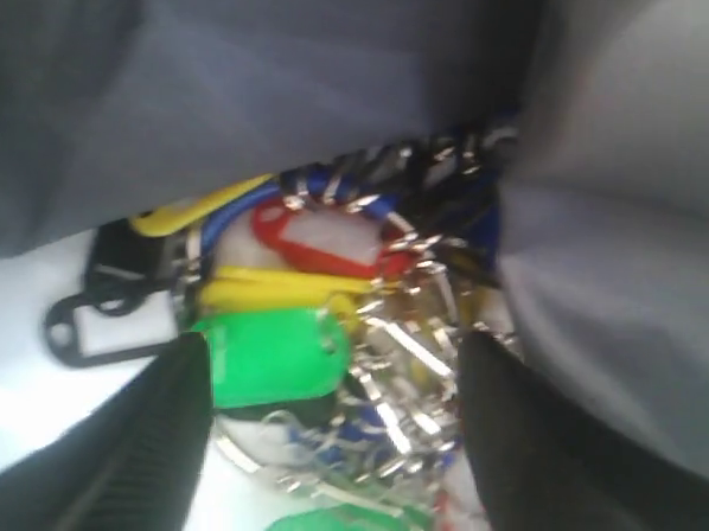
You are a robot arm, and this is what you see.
Left or right of the claw is the key tags at x=276, y=354?
Answer:
left
Suppose you drive the end effector forward by 2 centimeters. Would you still come up short of the key tags at x=276, y=354? (Y/N)
Answer:
Y.
